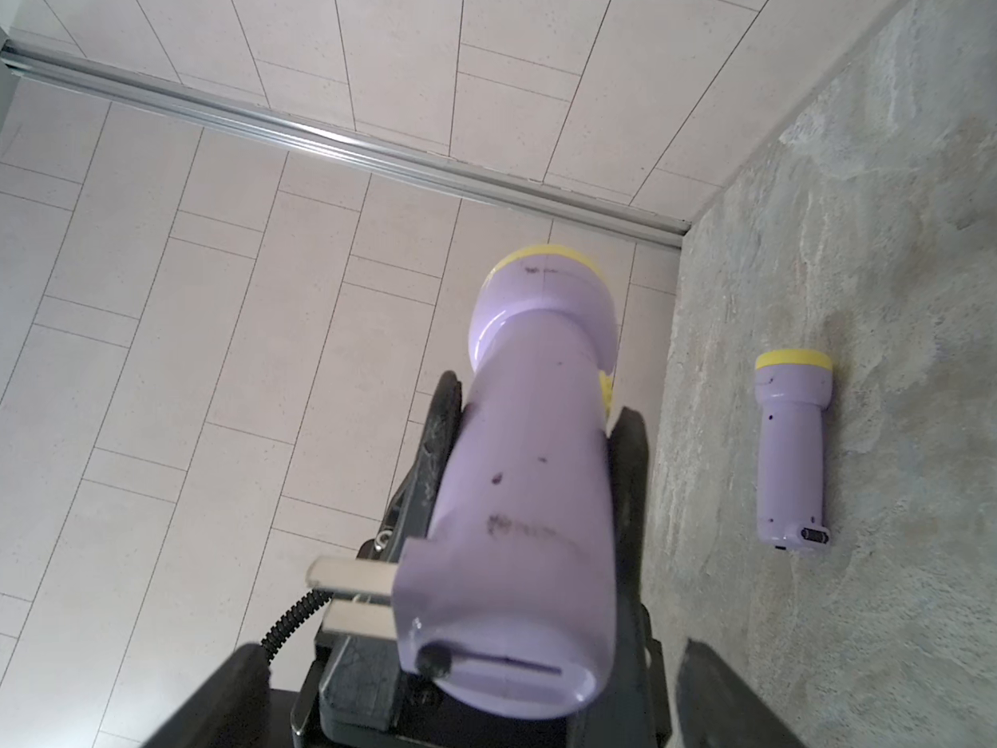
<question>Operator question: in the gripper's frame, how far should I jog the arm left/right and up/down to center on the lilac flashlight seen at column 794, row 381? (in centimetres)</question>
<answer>right by 22.0 cm, down by 8.6 cm</answer>
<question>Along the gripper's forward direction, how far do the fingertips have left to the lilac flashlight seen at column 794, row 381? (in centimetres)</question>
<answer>about 25.6 cm</answer>
